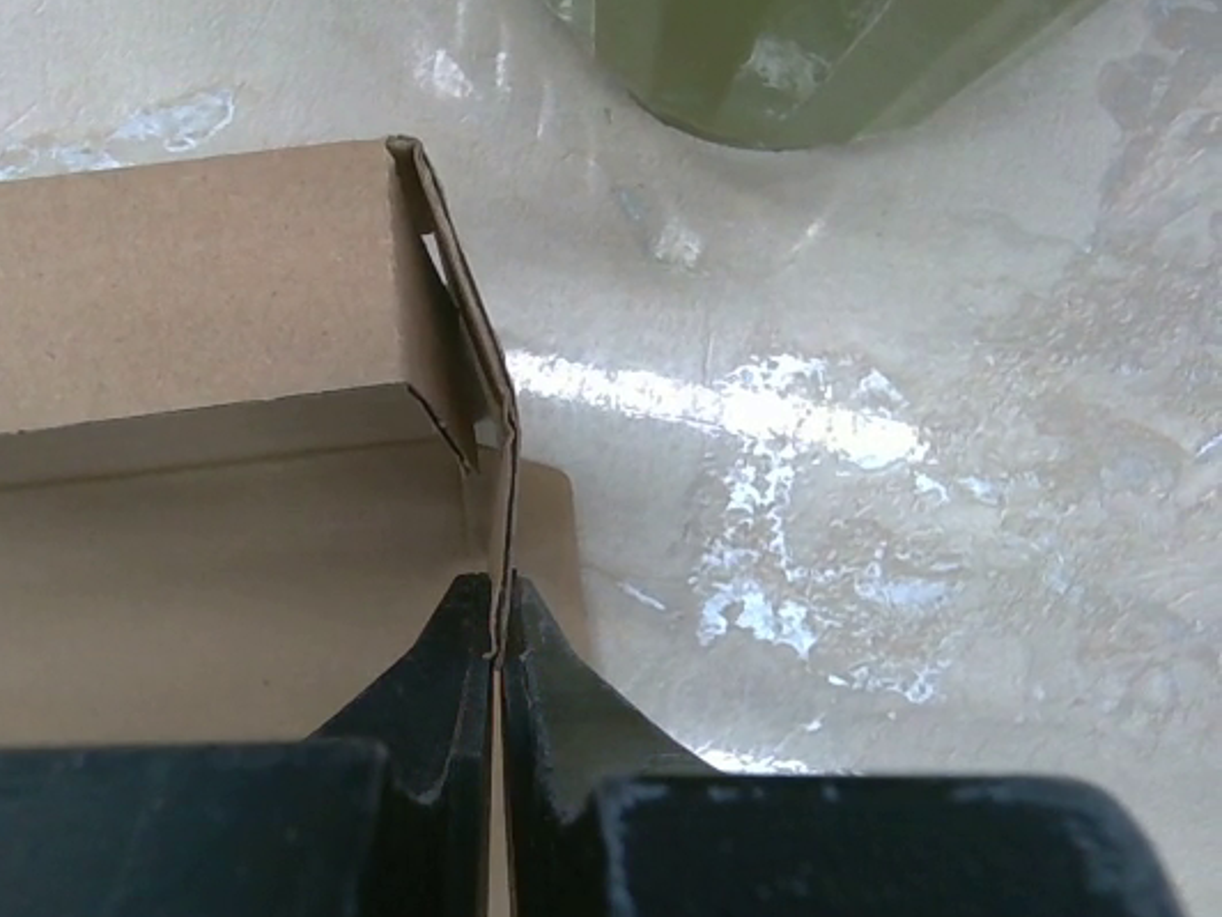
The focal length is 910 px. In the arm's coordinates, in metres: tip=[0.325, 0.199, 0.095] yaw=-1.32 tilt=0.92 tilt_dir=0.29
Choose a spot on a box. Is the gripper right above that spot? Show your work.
Box: at (132, 456)
Where the gripper would land: (518, 570)
Offset right in the picture ≈ -0.101 m
Offset up in the picture ≈ 0.030 m
Picture right, in the arm's axes = (cos(yaw), sin(yaw)) = (cos(-1.32), sin(-1.32)) = (0.248, -0.969)
Picture up, in the arm's axes = (-sin(yaw), cos(yaw)) = (0.969, 0.248)
Move = offset right × picture right + offset up × picture up = -0.101 × (0.248, -0.969) + 0.030 × (0.969, 0.248) = (0.004, 0.105) m
Goal = tip + move = (0.325, 0.199) + (0.004, 0.105) = (0.329, 0.304) m
Distance to move = √(0.004² + 0.105²) = 0.105 m
Lined up (within 0.02 m)? 0.105 ≥ 0.02, so no
